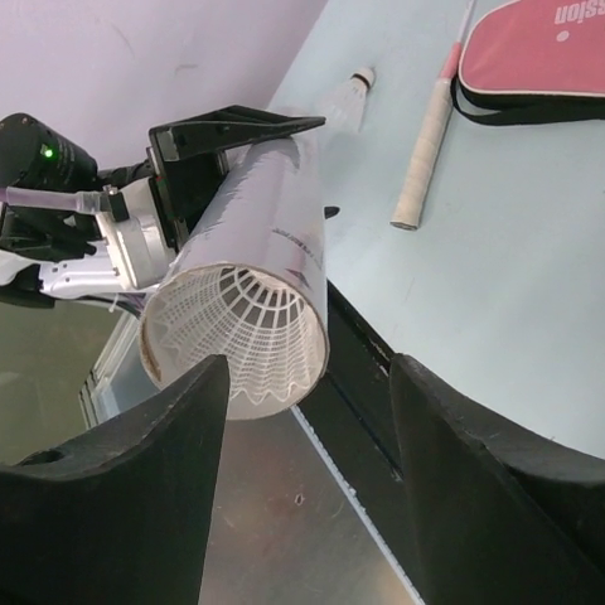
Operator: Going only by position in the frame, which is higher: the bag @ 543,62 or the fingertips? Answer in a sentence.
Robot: The bag @ 543,62 is higher in the frame.
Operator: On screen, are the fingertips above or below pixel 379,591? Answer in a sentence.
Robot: In the picture, the fingertips are above pixel 379,591.
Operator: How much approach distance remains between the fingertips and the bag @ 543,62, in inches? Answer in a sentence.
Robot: Along the tool axis, the bag @ 543,62 sits beyond the tool tip by 14.9 inches.
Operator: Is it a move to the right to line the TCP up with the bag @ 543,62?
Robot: yes
